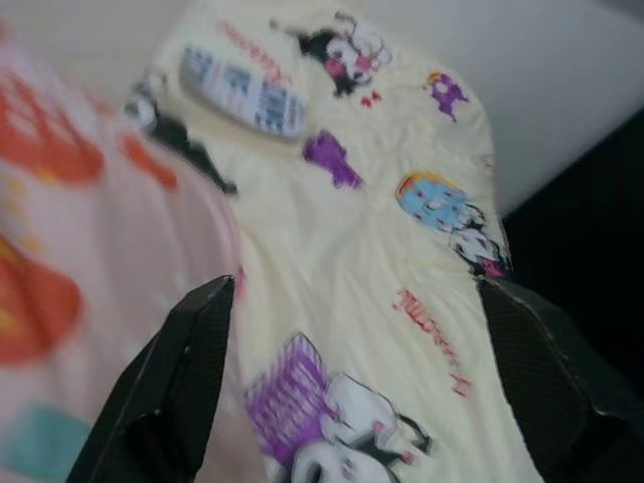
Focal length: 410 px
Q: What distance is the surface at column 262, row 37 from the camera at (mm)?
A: ~667mm
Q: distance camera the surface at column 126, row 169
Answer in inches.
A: ~12in
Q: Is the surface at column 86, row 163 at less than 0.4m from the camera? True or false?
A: true
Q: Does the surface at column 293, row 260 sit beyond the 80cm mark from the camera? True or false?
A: false
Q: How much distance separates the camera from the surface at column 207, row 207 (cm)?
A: ~35cm
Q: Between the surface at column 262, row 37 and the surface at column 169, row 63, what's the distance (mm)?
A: ~178mm
